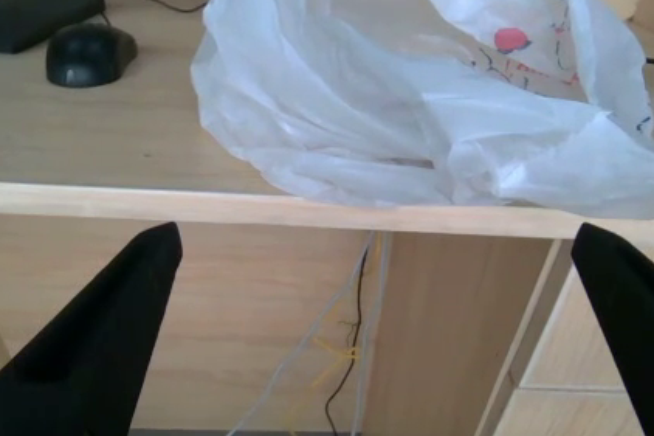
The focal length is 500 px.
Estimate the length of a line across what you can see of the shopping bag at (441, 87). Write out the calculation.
True span ≈ 27.1 cm
Edges: (192, 75), (649, 97)
Span in the image = √((649 − 192)² + (97 − 75)²) = 458 px
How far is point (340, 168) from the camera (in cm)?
24.8
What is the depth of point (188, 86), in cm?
37.8
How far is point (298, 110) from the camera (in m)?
0.265
